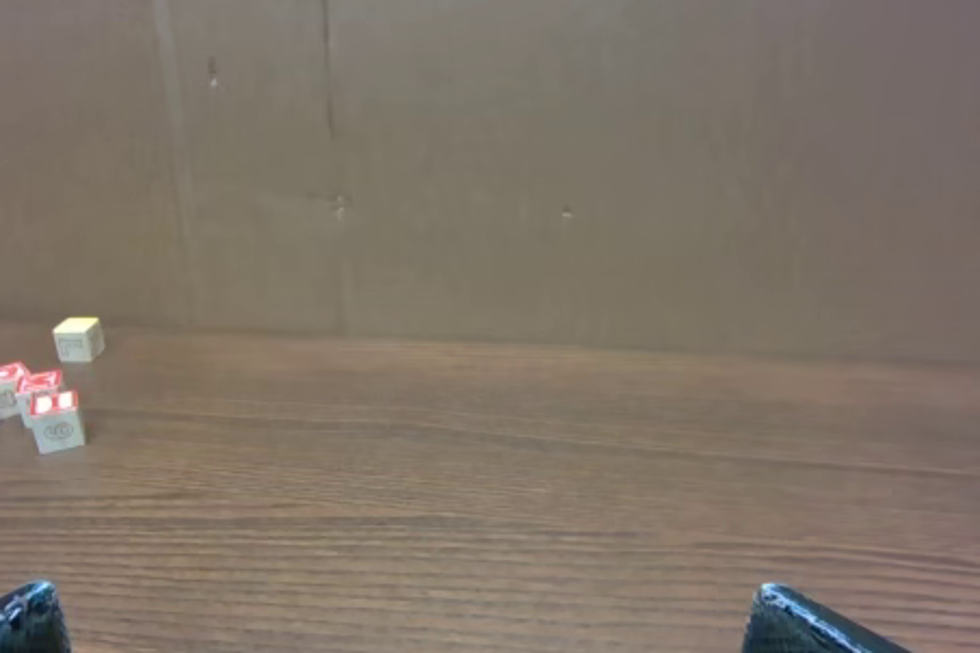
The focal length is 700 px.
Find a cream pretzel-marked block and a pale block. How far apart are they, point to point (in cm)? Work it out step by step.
Cream pretzel-marked block: pixel (57, 424), depth ≈ 47.9 cm
Pale block: pixel (40, 381), depth ≈ 51.4 cm
Gap in the image plane ≈ 4.2 cm
Depth gap = 51.4 − 47.9 = 3.5 cm
Total distance = √(gap in the image plane² + depth gap²) = √(4.2² + 3.5²) = 5.5 cm
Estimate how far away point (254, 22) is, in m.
0.551
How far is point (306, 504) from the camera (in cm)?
42.6
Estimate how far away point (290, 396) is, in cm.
55.2
